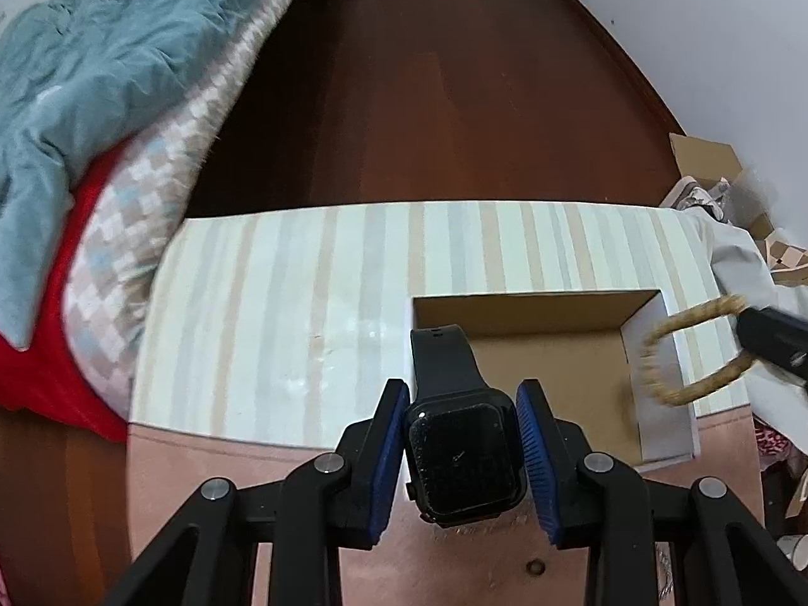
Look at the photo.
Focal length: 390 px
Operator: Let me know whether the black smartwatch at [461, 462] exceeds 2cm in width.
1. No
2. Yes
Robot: 2
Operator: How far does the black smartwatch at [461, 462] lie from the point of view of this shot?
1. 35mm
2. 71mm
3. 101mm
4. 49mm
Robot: 3
